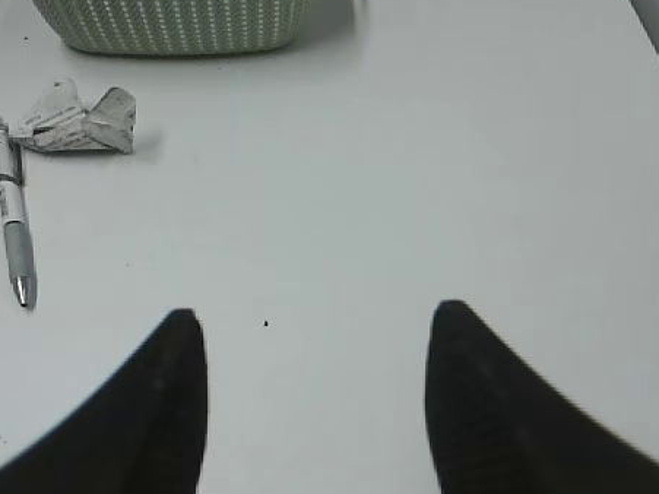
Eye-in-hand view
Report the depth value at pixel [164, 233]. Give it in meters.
Around 0.408m.
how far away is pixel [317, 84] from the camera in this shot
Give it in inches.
Depth: 19.0in.
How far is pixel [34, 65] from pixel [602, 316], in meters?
It's about 0.398m.
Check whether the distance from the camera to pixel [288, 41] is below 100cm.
Yep.
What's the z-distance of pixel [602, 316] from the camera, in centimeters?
About 38.0cm.
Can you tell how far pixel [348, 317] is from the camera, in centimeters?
I'd estimate 37.7cm.
